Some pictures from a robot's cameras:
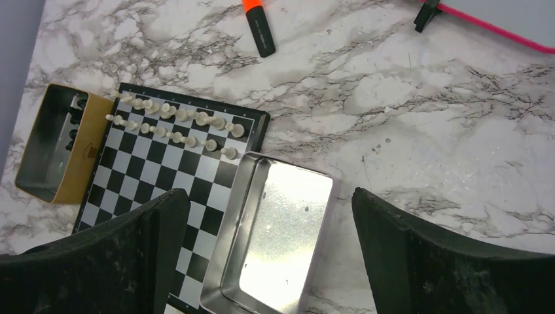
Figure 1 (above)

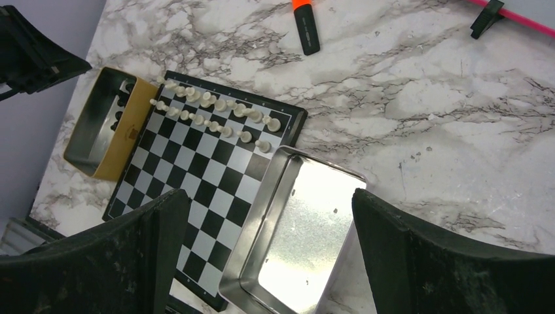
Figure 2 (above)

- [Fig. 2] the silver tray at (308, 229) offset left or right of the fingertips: right by 4.1 cm
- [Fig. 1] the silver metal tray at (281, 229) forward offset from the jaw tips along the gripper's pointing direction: 7.9 cm
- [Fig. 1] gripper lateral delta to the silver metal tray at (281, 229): right by 0.9 cm
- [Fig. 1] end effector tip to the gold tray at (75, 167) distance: 43.5 cm
